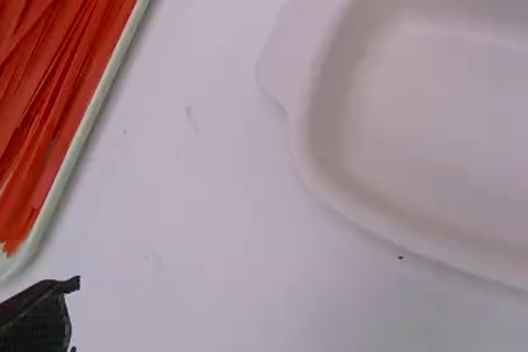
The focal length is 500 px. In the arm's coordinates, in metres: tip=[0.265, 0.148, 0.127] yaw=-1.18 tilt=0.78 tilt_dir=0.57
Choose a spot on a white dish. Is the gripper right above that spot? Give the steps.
White dish: at (498, 132)
Spot straight below the gripper: (367, 291)
Offset right in the picture ≈ 0.070 m
Offset up in the picture ≈ 0.077 m
Picture right, in the arm's axes = (cos(yaw), sin(yaw)) = (cos(-1.18), sin(-1.18)) = (0.381, -0.925)
Picture up, in the arm's axes = (-sin(yaw), cos(yaw)) = (0.925, 0.381)
Move = offset right * picture right + offset up * picture up = 0.070 * (0.381, -0.925) + 0.077 * (0.925, 0.381) = (0.098, -0.035) m
Goal = tip + move = (0.265, 0.148) + (0.098, -0.035) = (0.363, 0.113) m
Distance to move = sqrt(0.098^2 + (-0.035)^2) = 0.104 m
Lined up (within 0.02 m)? 0.104 >= 0.02, so no
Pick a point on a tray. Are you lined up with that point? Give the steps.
Tray: at (79, 137)
Spot straight below the gripper: (367, 291)
Offset right in the picture ≈ -0.162 m
Offset up in the picture ≈ 0.085 m
Picture right, in the arm's axes = (cos(yaw), sin(yaw)) = (cos(-1.18), sin(-1.18)) = (0.381, -0.925)
Picture up, in the arm's axes = (-sin(yaw), cos(yaw)) = (0.925, 0.381)
Move = offset right * picture right + offset up * picture up = -0.162 * (0.381, -0.925) + 0.085 * (0.925, 0.381) = (0.017, 0.182) m
Goal = tip + move = (0.265, 0.148) + (0.017, 0.182) = (0.282, 0.330) m
Distance to move = sqrt(0.017^2 + 0.182^2) = 0.183 m
Lined up (within 0.02 m)? 0.183 >= 0.02, so no
